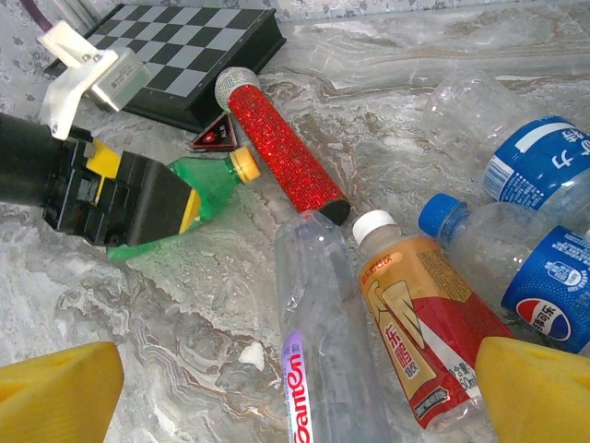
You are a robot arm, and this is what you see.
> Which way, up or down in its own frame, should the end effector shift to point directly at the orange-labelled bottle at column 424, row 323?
In the gripper's own frame, the vertical direction toward the orange-labelled bottle at column 424, row 323 is down.
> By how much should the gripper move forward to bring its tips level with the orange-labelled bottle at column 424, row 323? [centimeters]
7 cm along the approach axis.
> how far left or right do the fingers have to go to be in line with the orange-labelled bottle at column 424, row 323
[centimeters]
For the orange-labelled bottle at column 424, row 323: 6 cm to the right.
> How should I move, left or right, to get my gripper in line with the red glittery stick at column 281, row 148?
Left, that's it.
